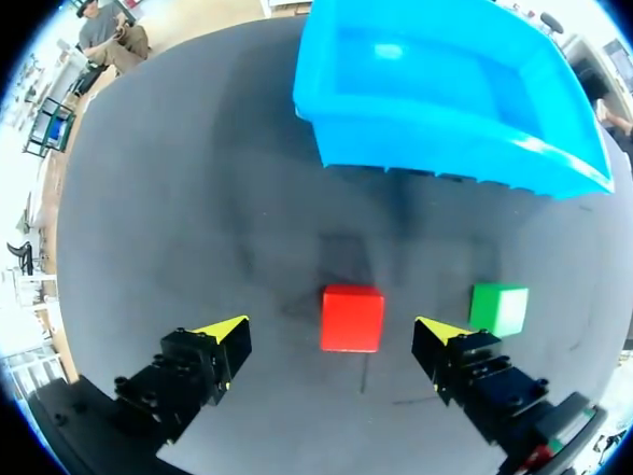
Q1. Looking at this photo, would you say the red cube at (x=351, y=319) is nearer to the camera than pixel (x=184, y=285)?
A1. Yes.

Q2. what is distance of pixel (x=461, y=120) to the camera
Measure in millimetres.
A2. About 60 mm.

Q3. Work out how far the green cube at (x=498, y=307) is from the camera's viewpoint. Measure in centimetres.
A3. About 9.3 cm.

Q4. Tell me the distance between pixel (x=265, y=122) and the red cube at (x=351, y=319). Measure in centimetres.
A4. About 13.7 cm.

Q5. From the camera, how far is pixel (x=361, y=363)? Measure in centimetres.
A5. About 12.6 cm.

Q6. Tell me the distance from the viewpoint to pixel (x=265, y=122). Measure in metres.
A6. About 0.143 m.

